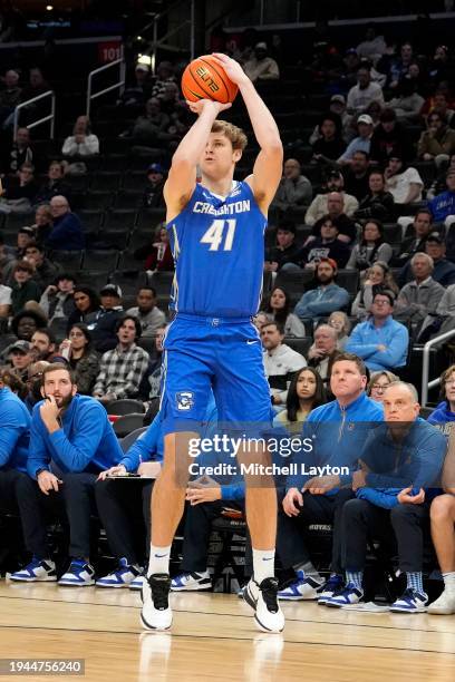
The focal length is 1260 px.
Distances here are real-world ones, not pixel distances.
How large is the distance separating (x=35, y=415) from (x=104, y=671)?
3994 mm

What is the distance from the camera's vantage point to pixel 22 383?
955 cm

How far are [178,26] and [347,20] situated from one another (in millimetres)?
3002

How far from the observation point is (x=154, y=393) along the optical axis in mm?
11305

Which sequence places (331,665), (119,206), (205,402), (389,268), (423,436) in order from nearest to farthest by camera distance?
(331,665) < (205,402) < (423,436) < (389,268) < (119,206)

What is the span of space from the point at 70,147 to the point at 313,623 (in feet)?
42.1

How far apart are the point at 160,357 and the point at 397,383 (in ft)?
16.1

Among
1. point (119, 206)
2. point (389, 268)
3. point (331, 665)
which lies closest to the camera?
point (331, 665)

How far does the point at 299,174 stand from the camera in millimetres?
15094

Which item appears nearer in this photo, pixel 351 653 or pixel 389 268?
pixel 351 653

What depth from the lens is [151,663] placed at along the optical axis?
14.7 feet

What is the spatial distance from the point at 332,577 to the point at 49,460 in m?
2.04

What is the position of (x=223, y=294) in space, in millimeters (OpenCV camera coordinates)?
(-17, -199, 5438)

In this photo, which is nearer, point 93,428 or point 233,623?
point 233,623

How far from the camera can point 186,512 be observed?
7637 millimetres

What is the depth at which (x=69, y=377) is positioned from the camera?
316 inches

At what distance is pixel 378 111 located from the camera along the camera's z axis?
53.0 feet

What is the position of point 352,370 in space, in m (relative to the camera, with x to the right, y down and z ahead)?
(0.72, 0.17, 7.29)

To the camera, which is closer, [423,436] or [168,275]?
[423,436]

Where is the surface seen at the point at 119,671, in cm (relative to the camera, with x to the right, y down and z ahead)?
(-36, 111, 423)

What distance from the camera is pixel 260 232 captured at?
561 cm

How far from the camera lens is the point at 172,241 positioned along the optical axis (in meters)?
5.60

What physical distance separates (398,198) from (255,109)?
29.9 ft
